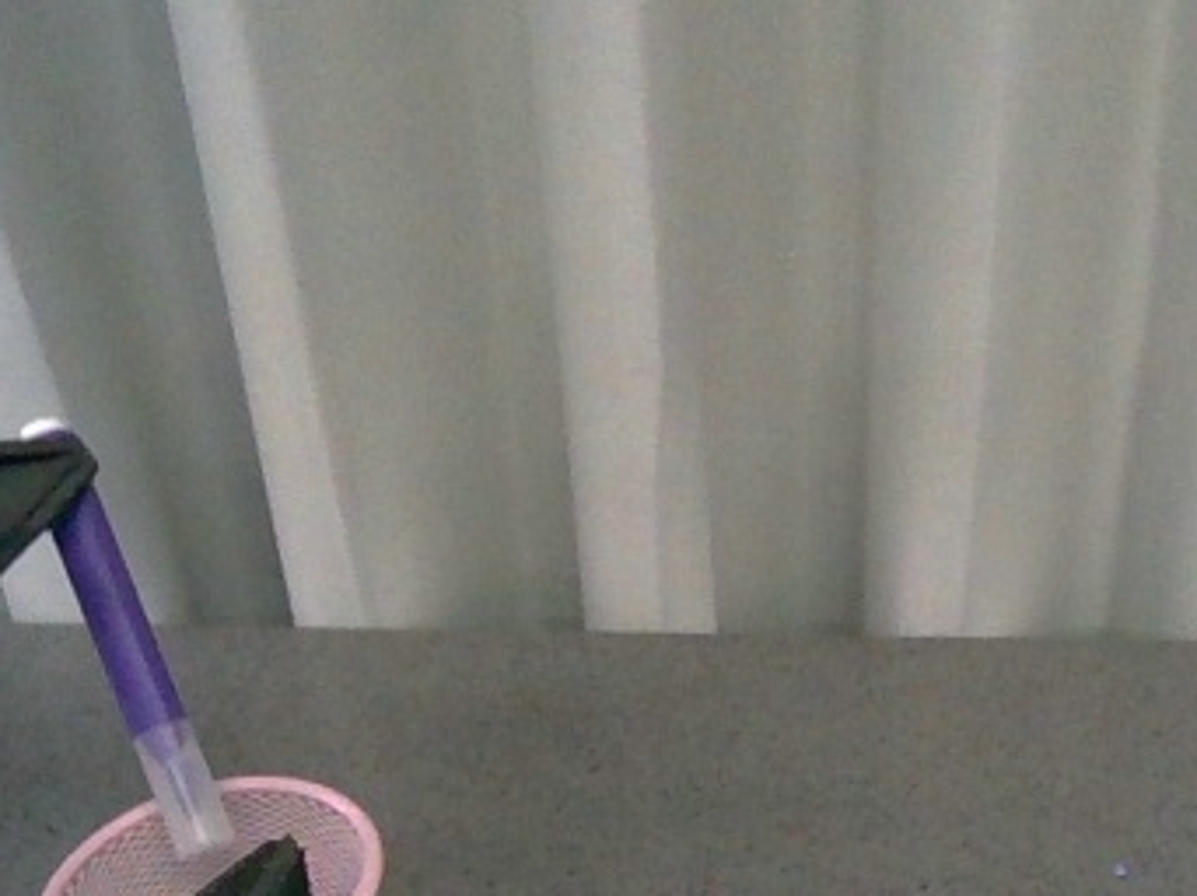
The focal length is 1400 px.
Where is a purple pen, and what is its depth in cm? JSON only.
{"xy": [173, 761], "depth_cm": 35.2}
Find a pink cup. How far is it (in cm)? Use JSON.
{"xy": [117, 883], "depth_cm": 35.9}
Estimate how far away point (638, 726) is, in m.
0.60
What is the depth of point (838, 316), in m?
0.64
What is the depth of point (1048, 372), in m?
0.62
